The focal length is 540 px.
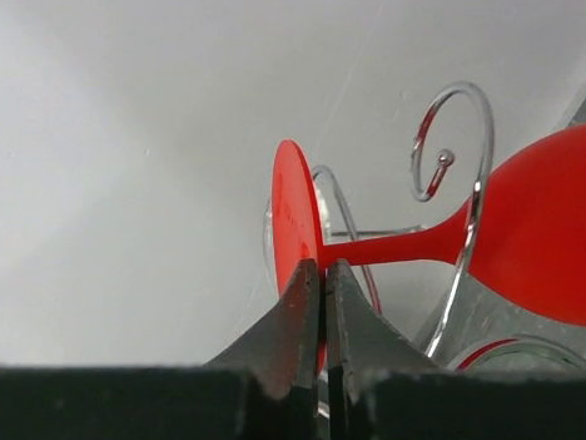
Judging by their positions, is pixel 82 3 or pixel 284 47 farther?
pixel 284 47

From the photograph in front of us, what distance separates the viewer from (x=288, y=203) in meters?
0.166

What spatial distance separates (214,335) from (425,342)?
274 mm

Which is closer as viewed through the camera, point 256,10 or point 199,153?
point 256,10

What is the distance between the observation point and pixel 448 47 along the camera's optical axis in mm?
501

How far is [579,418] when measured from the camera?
32mm

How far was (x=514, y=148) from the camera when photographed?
58.3 centimetres

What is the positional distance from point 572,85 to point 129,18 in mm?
433

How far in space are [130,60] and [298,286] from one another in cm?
39.9

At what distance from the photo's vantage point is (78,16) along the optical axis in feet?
1.430

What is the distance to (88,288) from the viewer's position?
0.608 metres

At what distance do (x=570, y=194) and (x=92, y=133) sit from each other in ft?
1.427

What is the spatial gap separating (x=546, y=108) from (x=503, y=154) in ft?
0.215

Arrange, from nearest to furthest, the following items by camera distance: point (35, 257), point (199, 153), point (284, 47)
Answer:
point (284, 47)
point (199, 153)
point (35, 257)

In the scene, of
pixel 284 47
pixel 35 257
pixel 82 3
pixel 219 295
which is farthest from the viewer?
pixel 219 295

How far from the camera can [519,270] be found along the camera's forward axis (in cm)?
16.3

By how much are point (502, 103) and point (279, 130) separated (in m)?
0.235

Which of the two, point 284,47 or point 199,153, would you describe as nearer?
point 284,47

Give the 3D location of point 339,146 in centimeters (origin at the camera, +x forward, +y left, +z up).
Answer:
(54.8, -4.9, 7.5)

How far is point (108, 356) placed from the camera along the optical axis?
2.221 ft

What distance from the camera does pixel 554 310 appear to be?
165mm

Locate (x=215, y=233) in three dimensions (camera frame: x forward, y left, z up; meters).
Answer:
(0.591, 0.082, -0.014)

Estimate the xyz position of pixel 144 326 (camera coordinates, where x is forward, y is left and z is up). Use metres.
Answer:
(0.656, 0.174, -0.125)
